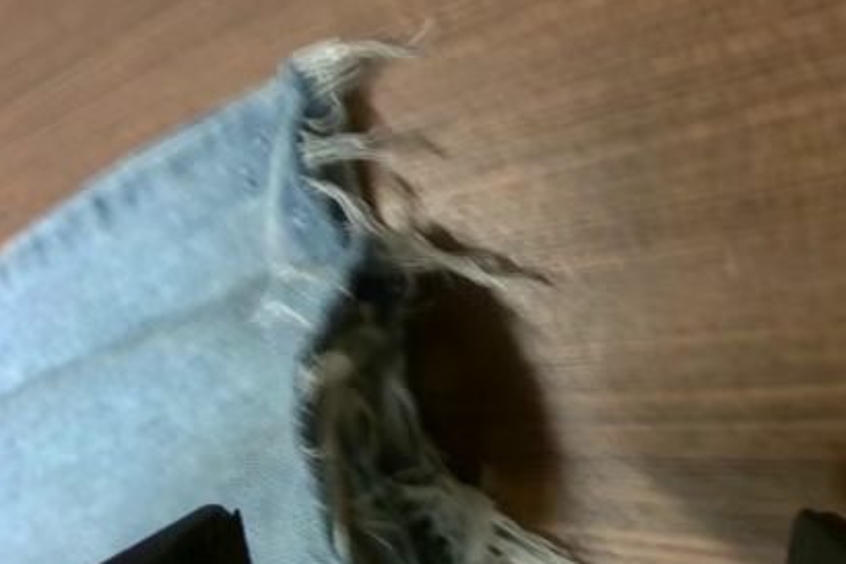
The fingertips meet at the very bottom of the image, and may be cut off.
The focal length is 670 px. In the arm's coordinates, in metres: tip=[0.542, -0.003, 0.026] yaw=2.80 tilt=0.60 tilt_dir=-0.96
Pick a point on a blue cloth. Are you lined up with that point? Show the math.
Blue cloth: pixel (81, 410)
Where the gripper would land if it went straight down: (608, 467)
Error right in the picture: about -0.182 m
Error up in the picture: about -0.015 m (measured parallel to the ground, though from here the point appears above the landing spot)
Picture right, in the arm's axes = (cos(yaw), sin(yaw)) = (cos(2.80), sin(2.80)) = (-0.942, 0.335)
Picture up, in the arm's axes = (-sin(yaw), cos(yaw)) = (-0.335, -0.942)
Move = error right * picture right + error up * picture up = -0.182 * (-0.942, 0.335) + (-0.015) * (-0.335, -0.942) = (0.176, -0.047) m
Goal = tip + move = (0.542, -0.003) + (0.176, -0.047) = (0.718, -0.050) m
Length of the move = sqrt(0.176^2 + (-0.047)^2) = 0.182 m
Lined up (within 0.02 m)? 0.182 >= 0.02, so no
